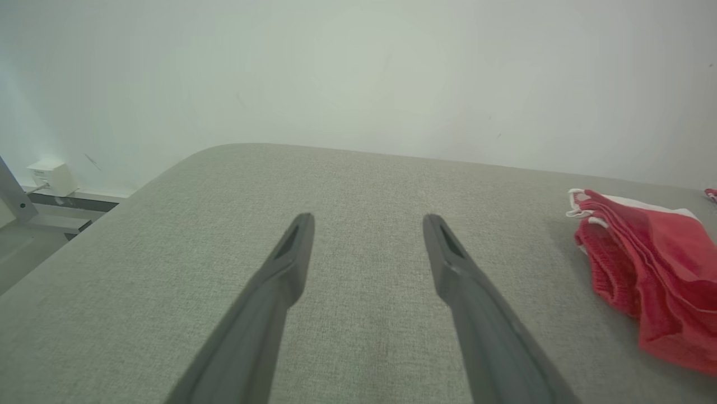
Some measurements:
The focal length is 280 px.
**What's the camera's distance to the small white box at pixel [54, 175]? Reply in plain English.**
The small white box at pixel [54, 175] lies at roughly 718 millimetres from the camera.

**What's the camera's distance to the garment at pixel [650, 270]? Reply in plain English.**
The garment at pixel [650, 270] lies at roughly 176 millimetres from the camera.

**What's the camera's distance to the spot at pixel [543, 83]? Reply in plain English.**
The spot at pixel [543, 83] lies at roughly 536 millimetres from the camera.

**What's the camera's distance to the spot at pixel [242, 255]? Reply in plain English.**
The spot at pixel [242, 255] lies at roughly 239 millimetres from the camera.

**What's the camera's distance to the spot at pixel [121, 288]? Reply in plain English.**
The spot at pixel [121, 288] lies at roughly 210 millimetres from the camera.

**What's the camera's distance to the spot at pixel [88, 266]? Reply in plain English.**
The spot at pixel [88, 266] lies at roughly 230 millimetres from the camera.

